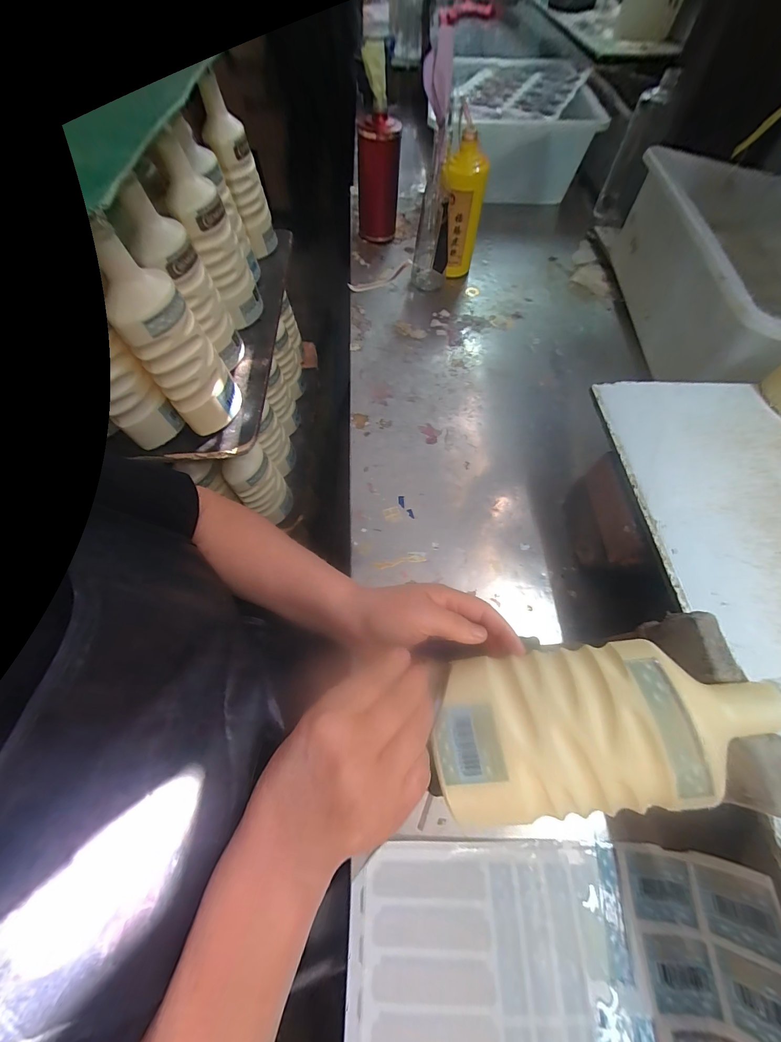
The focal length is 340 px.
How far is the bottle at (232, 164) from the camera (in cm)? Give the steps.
Edges: (201, 79), (275, 249)
Actual span ≈ 30.4 cm
Span in pixels = sqrt((275 - 201)^2 + (249 - 79)^2) = 185 px
Distance = focal length * actual span / span in pixels = 340 * 30.4 / 185 = 55.9 cm
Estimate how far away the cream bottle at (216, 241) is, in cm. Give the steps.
Edges: (157, 140), (259, 317)
Actual span ≈ 29.3 cm
Span in pixels = sqrt((259 - 157)^2 + (317 - 140)^2) = 204 px
Distance = focal length * actual span / span in pixels = 340 * 29.3 / 204 = 48.8 cm
